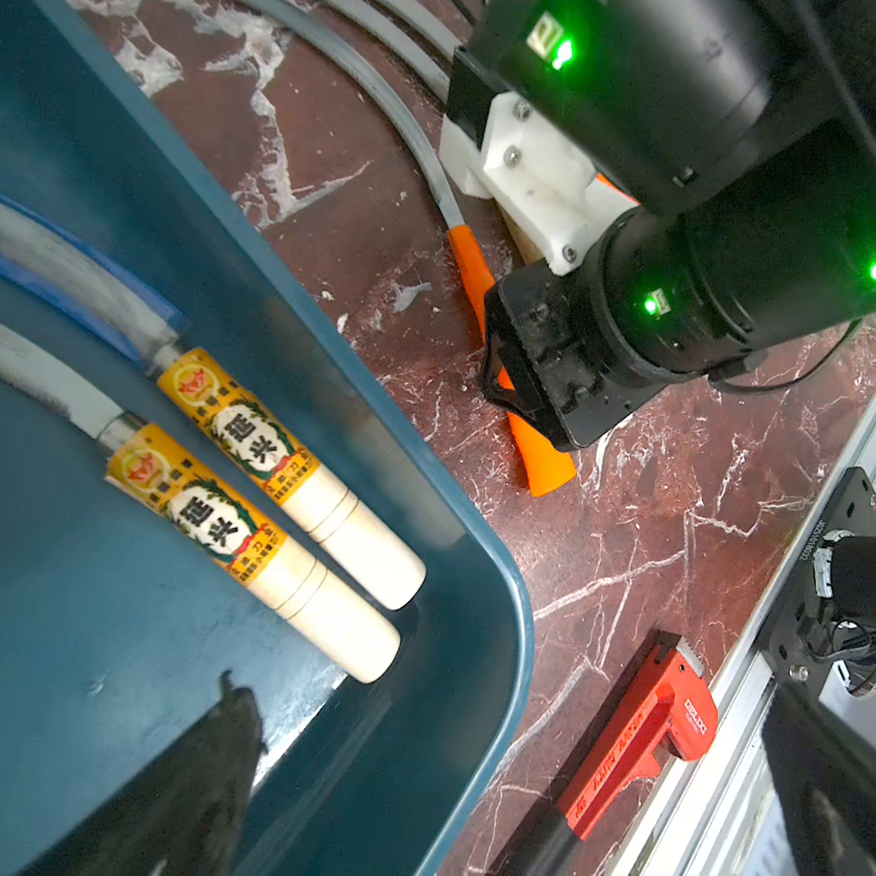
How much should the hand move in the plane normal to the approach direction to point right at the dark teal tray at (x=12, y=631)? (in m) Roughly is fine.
0.17 left and 0.05 down
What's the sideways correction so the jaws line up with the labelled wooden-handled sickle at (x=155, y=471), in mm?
126 left
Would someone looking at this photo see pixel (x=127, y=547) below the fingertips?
no
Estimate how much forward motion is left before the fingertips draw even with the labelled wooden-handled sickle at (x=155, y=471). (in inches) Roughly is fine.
4
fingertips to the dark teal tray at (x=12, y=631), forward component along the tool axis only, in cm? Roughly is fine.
6
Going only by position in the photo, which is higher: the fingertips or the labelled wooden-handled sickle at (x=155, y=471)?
the labelled wooden-handled sickle at (x=155, y=471)
